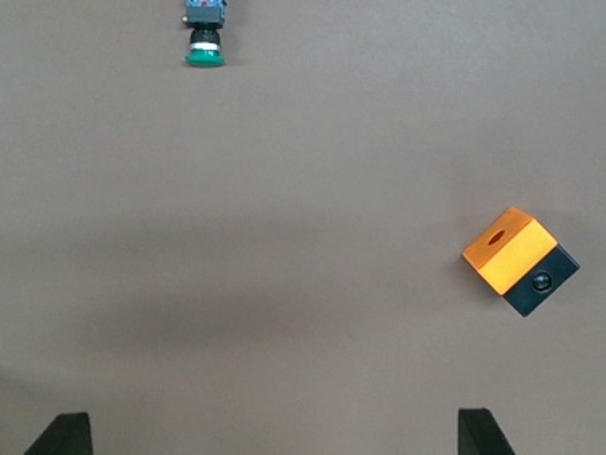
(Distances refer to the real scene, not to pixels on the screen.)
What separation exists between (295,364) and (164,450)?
7.13 inches

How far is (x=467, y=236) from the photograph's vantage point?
64.3 centimetres

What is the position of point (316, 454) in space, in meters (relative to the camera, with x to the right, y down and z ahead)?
(0.015, 0.251, 0.701)

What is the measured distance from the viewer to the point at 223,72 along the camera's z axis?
624 millimetres

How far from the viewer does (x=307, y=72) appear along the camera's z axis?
61.9cm

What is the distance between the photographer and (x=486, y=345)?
66.6 centimetres

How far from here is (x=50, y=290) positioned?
2.225 ft

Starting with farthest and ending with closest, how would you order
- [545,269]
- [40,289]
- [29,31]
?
[40,289], [29,31], [545,269]

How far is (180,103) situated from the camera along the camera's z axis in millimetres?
632

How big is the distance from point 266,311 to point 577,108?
384 millimetres

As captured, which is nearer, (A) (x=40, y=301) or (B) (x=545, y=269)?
(B) (x=545, y=269)

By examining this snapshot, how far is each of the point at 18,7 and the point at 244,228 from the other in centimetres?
32.2

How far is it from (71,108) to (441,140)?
1.254ft

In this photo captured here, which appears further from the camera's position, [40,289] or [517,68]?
[40,289]

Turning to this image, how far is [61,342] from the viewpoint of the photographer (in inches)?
27.12

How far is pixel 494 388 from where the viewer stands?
67.5 centimetres

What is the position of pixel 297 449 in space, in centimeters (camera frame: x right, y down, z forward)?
(-0.6, 24.6, 70.1)

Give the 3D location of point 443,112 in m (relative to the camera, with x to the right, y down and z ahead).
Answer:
(0.142, -0.116, 0.620)

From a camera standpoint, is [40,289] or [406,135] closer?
[406,135]

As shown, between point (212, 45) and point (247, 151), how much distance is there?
0.112m

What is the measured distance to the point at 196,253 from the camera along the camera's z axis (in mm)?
662

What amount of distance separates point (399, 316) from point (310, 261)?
4.42 inches

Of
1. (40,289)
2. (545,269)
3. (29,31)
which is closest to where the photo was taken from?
(545,269)
